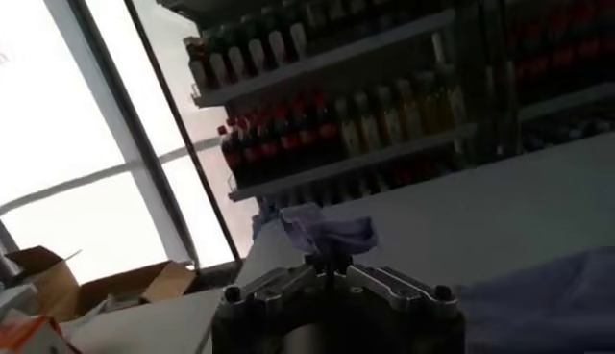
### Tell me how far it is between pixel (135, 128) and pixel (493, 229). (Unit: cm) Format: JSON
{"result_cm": 185.9}

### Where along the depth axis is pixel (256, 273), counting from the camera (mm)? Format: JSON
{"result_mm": 468}

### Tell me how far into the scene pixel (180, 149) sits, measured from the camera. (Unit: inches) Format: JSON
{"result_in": 71.7}

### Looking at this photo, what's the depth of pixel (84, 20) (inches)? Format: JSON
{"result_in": 62.5}

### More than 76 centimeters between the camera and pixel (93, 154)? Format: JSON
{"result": true}

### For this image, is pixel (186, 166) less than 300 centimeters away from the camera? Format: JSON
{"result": true}

